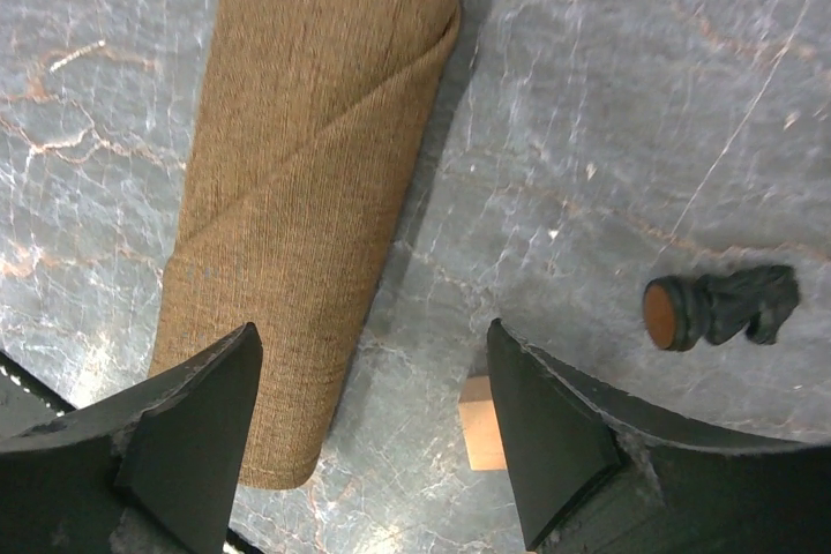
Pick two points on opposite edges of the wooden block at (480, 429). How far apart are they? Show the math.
Physical size ≈ 3.1 cm
Opposite edges: (470, 379), (489, 469)
Size in the image = √((489 - 470)² + (469 - 379)²) = 92 px
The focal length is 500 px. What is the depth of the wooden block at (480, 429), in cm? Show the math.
Distance from the camera = focal length · physical size / size in the image = 500 · 3.1 / 92 = 16.8 cm
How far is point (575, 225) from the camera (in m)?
0.17
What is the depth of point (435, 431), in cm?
19.9
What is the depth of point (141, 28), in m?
0.21
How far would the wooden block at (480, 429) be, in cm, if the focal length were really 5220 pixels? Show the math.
Distance from the camera = focal length · physical size / size in the image = 5220 · 3.1 / 92 = 175.9 cm
